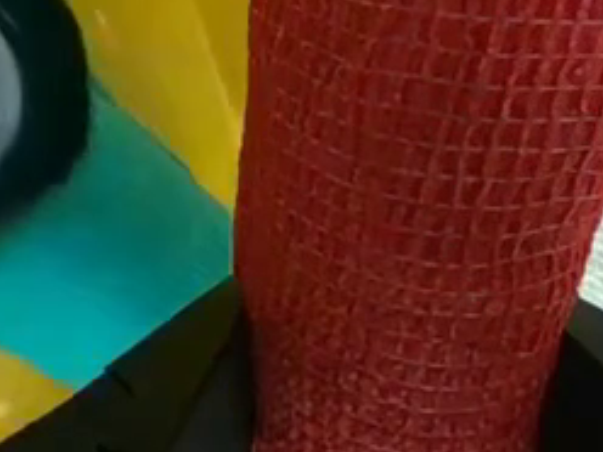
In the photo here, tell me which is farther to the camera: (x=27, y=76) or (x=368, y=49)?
(x=27, y=76)

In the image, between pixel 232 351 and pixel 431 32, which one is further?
pixel 232 351

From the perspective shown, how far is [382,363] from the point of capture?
0.245 ft

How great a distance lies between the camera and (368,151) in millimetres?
66

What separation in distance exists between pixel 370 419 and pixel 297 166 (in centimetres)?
2.6

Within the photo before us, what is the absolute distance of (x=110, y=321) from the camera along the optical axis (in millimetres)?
129

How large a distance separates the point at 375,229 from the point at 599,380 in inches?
1.08

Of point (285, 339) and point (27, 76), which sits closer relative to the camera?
point (285, 339)

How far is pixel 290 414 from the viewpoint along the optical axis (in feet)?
0.269

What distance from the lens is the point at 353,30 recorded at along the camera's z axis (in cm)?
6.3

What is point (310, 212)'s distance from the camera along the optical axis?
0.233 ft

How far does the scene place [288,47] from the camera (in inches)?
2.65

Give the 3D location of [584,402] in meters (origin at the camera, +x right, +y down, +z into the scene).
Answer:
(0.028, 0.017, 0.079)

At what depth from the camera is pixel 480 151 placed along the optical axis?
0.065m

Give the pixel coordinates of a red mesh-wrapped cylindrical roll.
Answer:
(453, 130)

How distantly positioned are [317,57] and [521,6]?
17 millimetres

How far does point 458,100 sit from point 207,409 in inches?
1.40

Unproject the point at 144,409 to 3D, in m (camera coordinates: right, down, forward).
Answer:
(-0.013, 0.015, 0.068)
